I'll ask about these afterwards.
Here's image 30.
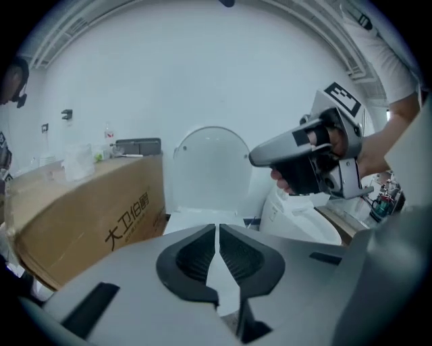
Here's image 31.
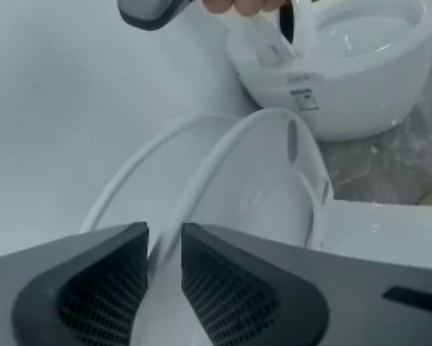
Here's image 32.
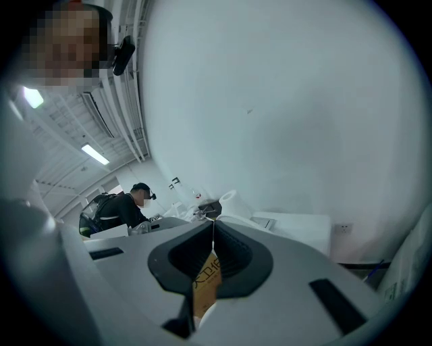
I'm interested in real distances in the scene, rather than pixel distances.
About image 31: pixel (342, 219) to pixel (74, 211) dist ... 51 centimetres
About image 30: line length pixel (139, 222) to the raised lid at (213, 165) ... 49 centimetres
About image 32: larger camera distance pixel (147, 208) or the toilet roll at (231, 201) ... Pixel (147, 208)
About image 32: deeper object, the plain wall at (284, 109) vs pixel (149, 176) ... Pixel (149, 176)
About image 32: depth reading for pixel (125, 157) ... 283 centimetres
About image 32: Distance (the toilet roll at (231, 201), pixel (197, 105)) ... 54 centimetres
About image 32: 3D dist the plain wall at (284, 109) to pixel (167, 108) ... 95 centimetres
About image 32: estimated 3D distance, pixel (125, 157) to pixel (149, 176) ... 107 centimetres
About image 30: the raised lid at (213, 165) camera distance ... 46 centimetres
